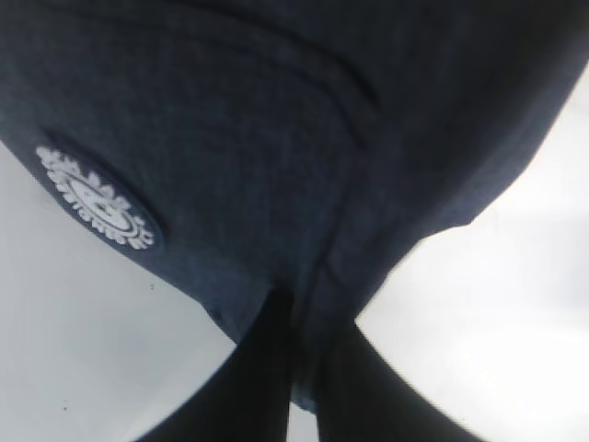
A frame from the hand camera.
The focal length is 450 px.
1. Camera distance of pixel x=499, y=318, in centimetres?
19.9 centimetres
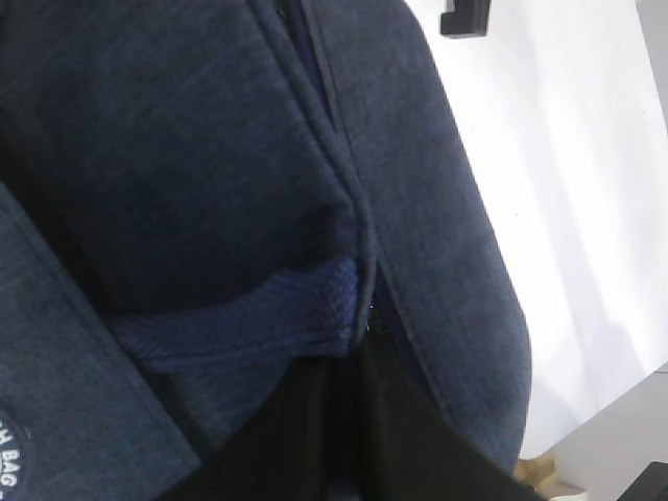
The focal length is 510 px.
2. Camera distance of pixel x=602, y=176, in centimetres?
54.4 centimetres
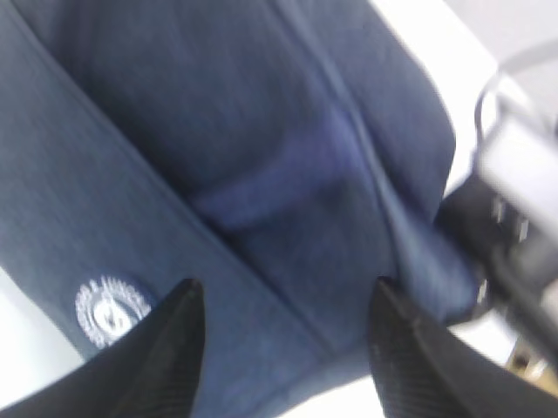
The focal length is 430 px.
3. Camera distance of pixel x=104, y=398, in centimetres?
6.7 centimetres
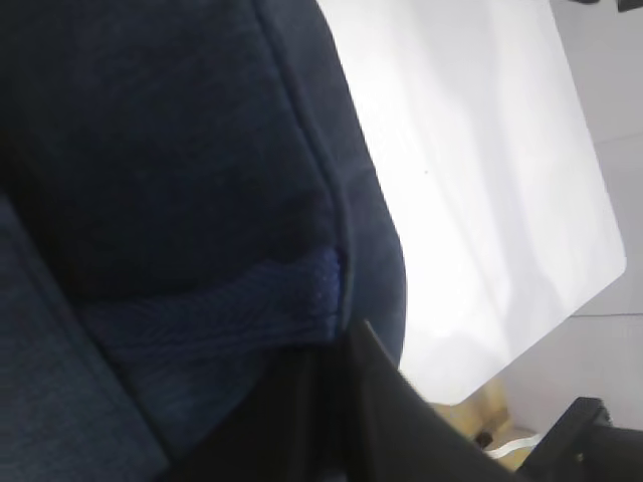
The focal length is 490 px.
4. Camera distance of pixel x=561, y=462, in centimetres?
40.6 centimetres
